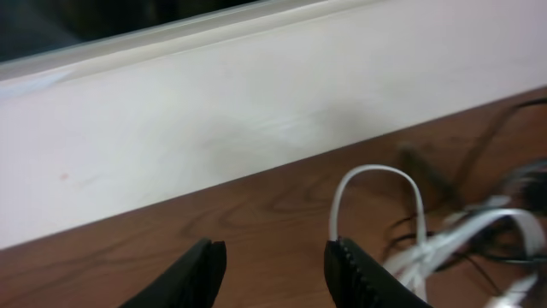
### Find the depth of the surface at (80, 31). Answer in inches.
16.1

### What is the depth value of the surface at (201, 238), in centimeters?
60.7

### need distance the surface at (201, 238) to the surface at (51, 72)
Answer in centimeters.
40.2

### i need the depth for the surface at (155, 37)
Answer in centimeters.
42.2

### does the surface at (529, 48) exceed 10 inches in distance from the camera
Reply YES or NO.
YES

